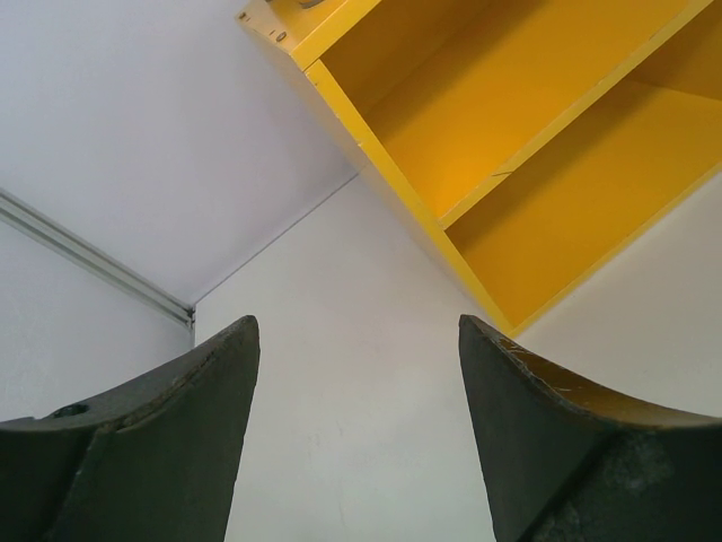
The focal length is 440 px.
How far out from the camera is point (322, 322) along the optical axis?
2.103ft

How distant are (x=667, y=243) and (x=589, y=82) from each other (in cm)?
19.4

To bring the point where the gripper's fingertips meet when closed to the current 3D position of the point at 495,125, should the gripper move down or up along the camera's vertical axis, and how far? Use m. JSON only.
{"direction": "up", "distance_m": 0.137}

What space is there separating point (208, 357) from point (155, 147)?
722 mm

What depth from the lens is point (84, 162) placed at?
702 millimetres

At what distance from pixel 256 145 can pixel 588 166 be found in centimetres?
52.4

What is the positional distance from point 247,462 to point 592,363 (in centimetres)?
42.6

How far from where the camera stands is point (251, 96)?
2.333ft

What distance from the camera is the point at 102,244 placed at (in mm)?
797

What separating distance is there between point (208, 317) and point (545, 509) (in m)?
0.826

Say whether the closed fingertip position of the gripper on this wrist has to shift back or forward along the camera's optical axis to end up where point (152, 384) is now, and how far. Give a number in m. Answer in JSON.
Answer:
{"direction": "back", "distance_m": 0.061}

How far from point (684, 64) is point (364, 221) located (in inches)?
17.64

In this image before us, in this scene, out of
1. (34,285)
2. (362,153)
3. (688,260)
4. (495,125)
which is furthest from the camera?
(34,285)

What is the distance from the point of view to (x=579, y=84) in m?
0.328

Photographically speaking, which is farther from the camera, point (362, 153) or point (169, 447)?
point (362, 153)

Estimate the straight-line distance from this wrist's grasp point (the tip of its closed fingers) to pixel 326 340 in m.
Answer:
0.472

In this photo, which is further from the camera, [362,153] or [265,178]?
[265,178]

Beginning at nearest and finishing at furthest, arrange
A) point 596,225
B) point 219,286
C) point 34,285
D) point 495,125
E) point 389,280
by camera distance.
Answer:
point 495,125
point 596,225
point 389,280
point 34,285
point 219,286

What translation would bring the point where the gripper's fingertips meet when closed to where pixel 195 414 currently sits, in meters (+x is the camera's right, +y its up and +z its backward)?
(-0.033, -0.012, 0.057)

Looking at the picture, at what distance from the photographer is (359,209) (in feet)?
2.458

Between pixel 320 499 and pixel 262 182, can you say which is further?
pixel 262 182

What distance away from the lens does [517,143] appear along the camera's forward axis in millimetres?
331

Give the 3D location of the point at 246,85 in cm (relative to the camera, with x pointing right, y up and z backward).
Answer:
(-18.9, 29.8, -69.8)

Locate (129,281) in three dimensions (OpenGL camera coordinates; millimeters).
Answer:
(-450, -19, -835)

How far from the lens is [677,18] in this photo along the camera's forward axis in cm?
31.3

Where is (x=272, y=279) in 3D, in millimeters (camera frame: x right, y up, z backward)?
(-163, -14, -781)

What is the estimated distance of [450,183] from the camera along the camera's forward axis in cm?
34.9
